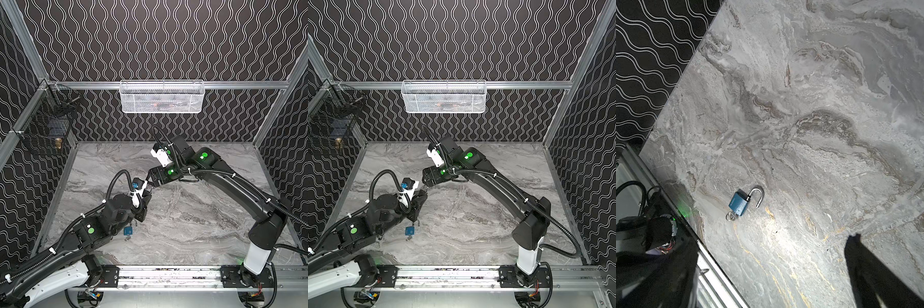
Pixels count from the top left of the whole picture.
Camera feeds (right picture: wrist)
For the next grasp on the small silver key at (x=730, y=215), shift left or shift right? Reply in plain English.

Relative to the end effector, the small silver key at (x=730, y=215) falls on the left.

